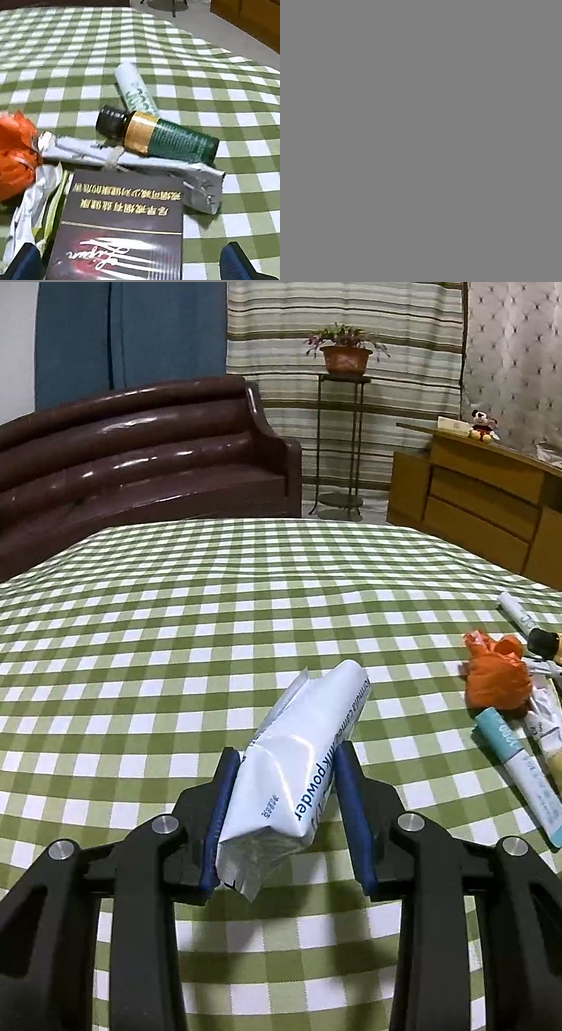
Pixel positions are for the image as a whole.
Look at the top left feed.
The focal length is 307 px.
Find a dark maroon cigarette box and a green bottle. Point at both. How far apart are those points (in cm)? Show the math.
Dark maroon cigarette box: at (112, 272), depth ≈ 10.4 cm
Green bottle: at (161, 138), depth ≈ 15.5 cm
Gap across the image ≈ 5.7 cm
Depth gap = 15.5 - 10.4 = 5.1 cm
Distance = √(gap across the image² + depth gap²) = √(5.7² + 5.1²) = 7.6 cm
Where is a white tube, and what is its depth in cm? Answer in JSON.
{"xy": [137, 89], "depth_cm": 19.6}
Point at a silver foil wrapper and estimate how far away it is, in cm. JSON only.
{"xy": [133, 164], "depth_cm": 15.4}
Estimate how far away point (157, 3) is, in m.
1.78
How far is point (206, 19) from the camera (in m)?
1.68
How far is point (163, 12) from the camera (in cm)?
173.2
